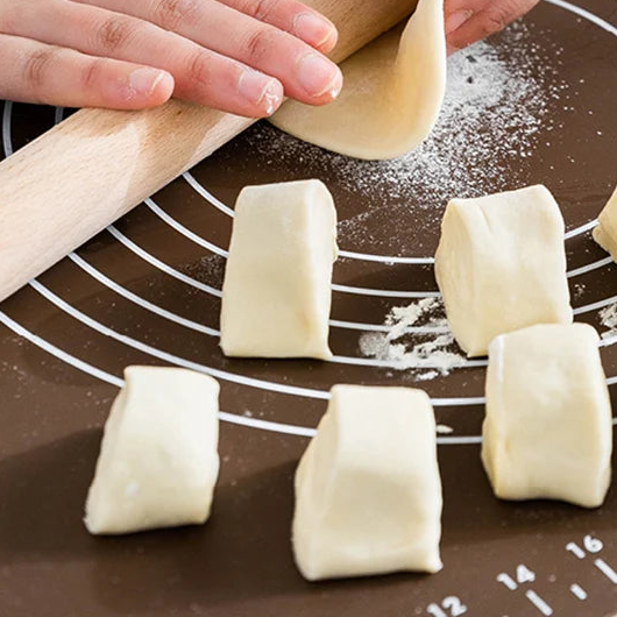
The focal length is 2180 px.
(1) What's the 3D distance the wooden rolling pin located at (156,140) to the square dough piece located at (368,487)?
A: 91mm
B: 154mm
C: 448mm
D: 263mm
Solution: B
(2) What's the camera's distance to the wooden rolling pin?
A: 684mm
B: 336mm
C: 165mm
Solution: A
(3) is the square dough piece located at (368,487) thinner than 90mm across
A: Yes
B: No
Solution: A
